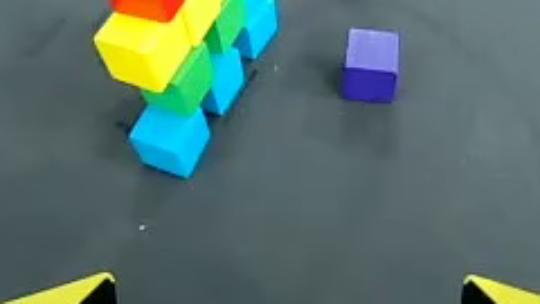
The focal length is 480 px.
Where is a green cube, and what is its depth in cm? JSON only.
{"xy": [183, 97], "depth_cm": 23.0}
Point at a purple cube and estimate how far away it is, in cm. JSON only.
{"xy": [372, 52], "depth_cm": 26.3}
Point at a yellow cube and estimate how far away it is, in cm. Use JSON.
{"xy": [142, 52], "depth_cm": 19.6}
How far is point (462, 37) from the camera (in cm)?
30.8
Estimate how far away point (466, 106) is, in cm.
27.6
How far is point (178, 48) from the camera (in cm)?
21.5
